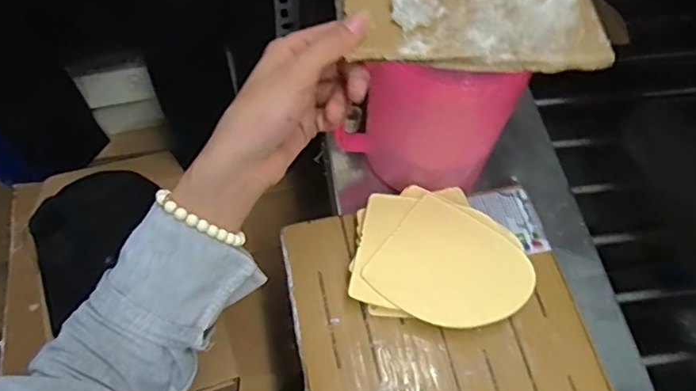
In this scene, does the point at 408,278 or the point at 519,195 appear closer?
the point at 408,278

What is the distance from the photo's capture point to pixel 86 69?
75.1 centimetres

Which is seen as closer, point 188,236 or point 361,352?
point 188,236

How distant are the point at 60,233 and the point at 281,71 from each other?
48.4 centimetres

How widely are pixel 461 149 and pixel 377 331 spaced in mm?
177

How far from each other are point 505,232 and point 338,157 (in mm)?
189

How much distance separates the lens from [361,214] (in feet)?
1.66

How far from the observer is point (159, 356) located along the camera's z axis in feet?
1.16

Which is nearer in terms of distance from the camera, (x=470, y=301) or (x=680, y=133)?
(x=470, y=301)

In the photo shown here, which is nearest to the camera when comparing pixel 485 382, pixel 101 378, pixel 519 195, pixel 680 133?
pixel 101 378

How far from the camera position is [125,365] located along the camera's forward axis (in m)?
0.34

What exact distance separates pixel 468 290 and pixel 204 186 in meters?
0.25

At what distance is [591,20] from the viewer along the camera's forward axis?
38.5cm

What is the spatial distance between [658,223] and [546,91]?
19.8 cm

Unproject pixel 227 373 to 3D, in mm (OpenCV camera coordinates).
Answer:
(-137, 202, 608)

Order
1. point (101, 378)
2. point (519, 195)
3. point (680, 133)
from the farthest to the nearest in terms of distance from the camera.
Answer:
1. point (680, 133)
2. point (519, 195)
3. point (101, 378)

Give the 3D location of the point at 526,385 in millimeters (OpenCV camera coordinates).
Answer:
(147, 157, 445)

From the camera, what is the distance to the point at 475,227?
49.3 cm

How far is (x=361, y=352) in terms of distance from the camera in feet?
1.51

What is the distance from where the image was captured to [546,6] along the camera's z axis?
0.40m

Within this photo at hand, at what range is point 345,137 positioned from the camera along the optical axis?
530 mm

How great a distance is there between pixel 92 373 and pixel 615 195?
1.831 feet

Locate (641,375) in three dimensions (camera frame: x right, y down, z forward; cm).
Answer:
(25.0, 15.4, 46.2)
